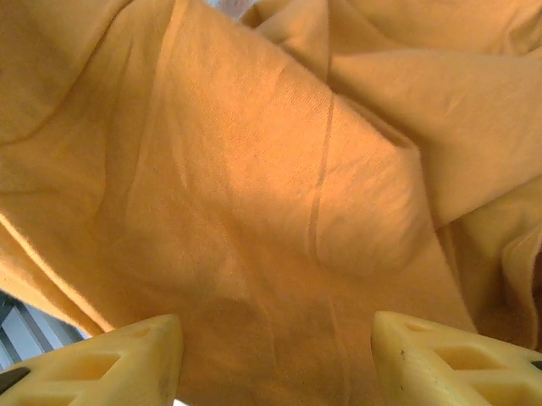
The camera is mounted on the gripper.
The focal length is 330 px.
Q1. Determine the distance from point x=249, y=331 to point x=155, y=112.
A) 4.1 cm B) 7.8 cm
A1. B

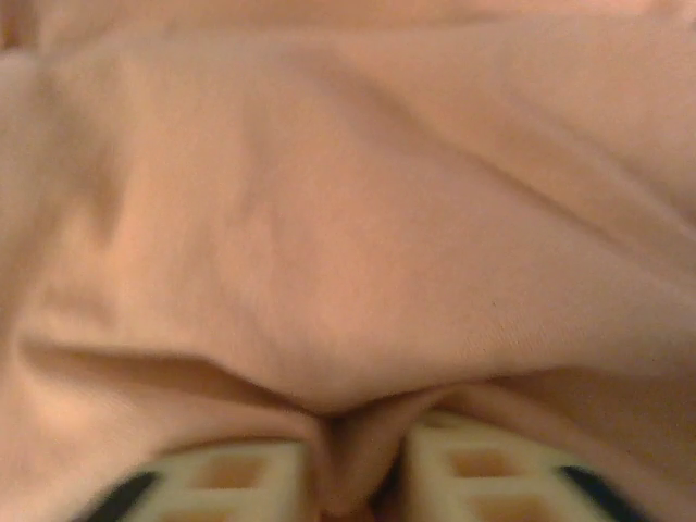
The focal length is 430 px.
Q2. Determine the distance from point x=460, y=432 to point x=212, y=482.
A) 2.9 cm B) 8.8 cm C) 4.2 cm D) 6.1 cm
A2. C

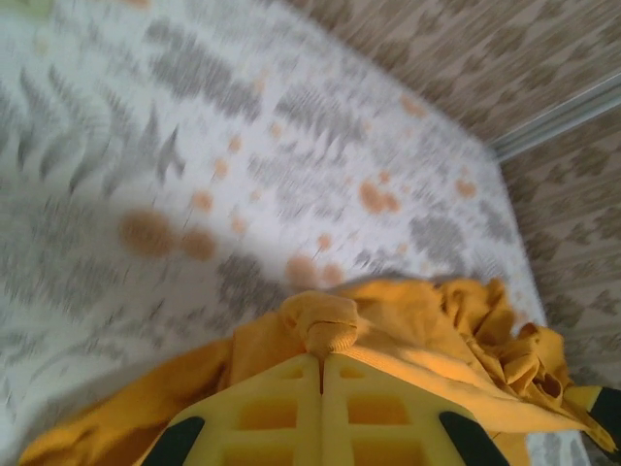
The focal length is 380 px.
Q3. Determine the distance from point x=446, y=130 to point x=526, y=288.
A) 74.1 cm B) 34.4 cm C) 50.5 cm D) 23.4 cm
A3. B

